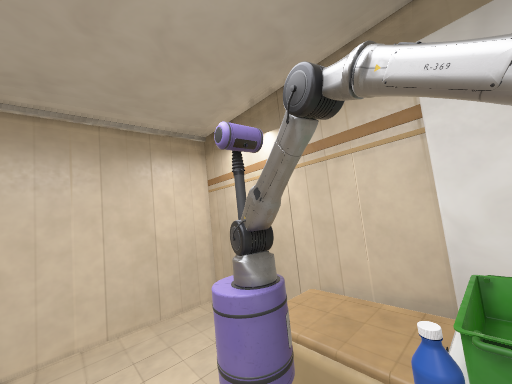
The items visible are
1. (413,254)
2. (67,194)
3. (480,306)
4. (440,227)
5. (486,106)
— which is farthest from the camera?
(67,194)

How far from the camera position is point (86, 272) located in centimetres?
256.1

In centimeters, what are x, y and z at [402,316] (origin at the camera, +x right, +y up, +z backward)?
(93.5, -79.5, -140.7)

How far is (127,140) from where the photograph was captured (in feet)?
9.996

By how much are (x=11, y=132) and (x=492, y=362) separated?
3722 mm

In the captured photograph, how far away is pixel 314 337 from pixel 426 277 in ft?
3.038

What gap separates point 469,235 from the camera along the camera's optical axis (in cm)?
124.8

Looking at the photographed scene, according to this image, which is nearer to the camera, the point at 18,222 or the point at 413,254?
the point at 413,254

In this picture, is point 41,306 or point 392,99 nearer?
point 392,99

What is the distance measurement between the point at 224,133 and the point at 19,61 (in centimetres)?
203.2

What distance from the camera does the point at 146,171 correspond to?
3154mm

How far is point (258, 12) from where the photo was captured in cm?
154.3

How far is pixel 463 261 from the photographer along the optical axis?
1.268 m

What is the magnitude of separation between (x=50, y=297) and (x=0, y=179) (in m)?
1.312

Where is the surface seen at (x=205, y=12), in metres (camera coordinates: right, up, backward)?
(-0.344, 1.222, -1.500)

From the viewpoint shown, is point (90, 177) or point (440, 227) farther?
point (90, 177)

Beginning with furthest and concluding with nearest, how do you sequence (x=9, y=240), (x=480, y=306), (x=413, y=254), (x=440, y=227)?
(x=9, y=240), (x=413, y=254), (x=440, y=227), (x=480, y=306)

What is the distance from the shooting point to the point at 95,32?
5.129 ft

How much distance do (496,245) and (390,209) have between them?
1.975ft

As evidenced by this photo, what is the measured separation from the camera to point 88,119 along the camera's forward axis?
8.911 feet

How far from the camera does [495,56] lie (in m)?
0.254

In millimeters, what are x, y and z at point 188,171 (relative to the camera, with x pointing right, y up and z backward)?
(-1097, 333, -3581)

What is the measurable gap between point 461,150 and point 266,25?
154.7 cm
